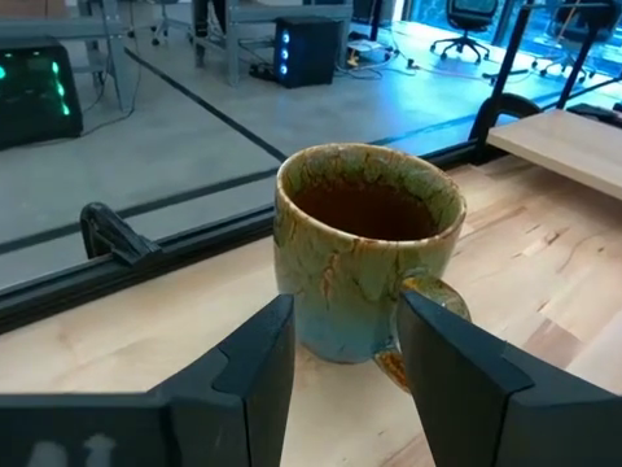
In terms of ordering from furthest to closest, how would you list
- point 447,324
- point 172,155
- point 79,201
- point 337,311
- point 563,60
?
point 563,60 > point 172,155 > point 79,201 > point 337,311 > point 447,324

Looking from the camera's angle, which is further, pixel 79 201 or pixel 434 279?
pixel 79 201

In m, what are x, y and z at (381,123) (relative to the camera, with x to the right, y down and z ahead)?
(0.473, -0.735, 2.838)

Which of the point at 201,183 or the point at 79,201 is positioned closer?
the point at 79,201

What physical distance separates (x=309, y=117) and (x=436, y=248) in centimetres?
273.3

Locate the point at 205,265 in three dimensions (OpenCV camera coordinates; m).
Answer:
(-0.081, 0.025, 0.322)

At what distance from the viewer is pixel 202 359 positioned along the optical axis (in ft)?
0.226

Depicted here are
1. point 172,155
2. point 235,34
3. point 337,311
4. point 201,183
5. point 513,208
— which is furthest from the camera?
point 235,34

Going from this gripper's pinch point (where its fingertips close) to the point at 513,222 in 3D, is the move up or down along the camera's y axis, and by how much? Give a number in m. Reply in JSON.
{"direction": "up", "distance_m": 0.031}

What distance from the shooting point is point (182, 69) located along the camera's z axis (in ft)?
11.255

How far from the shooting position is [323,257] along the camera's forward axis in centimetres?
19.3

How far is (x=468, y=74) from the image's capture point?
13.384 feet

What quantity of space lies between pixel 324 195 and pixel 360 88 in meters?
3.405

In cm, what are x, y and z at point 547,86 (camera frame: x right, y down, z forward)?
(211.6, -131.7, 377.1)

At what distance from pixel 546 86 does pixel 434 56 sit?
119.3cm

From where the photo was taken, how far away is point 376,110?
3.043 metres

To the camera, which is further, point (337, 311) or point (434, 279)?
point (337, 311)

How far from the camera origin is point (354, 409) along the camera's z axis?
23.7 centimetres

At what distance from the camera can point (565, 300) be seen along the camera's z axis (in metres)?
0.335

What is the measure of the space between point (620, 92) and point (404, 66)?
1.801 meters

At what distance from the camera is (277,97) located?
10.063ft

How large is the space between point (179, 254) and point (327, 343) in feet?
0.472

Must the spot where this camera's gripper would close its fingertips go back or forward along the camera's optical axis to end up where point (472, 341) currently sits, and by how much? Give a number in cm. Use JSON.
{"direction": "back", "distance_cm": 3.4}

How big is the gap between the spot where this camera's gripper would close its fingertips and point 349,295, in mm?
91

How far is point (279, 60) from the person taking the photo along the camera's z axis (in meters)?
3.178

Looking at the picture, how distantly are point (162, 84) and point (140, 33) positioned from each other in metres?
1.365

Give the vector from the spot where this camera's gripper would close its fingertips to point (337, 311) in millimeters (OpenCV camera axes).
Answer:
(4, 19, 99)
